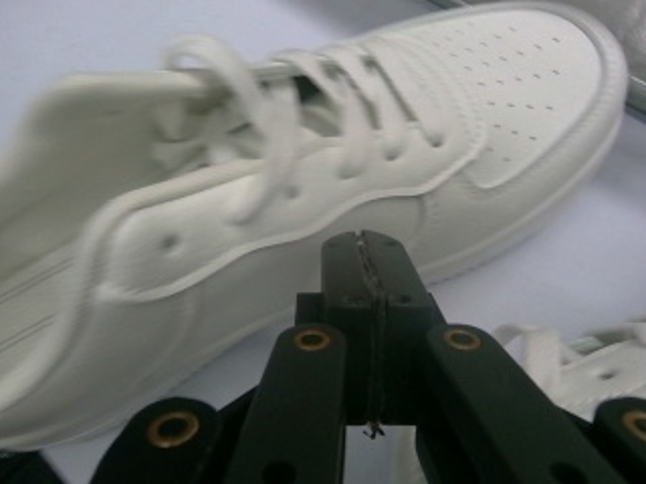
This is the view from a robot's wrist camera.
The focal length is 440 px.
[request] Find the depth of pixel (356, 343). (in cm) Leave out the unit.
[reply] 8.0
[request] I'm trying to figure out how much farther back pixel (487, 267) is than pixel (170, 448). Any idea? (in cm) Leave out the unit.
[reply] 13.5
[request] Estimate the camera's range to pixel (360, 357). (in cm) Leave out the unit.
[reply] 8.0
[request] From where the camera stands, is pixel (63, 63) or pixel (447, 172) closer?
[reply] pixel (447, 172)
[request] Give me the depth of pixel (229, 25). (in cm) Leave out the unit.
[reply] 24.8
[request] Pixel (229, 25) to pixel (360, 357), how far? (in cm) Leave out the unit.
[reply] 23.0
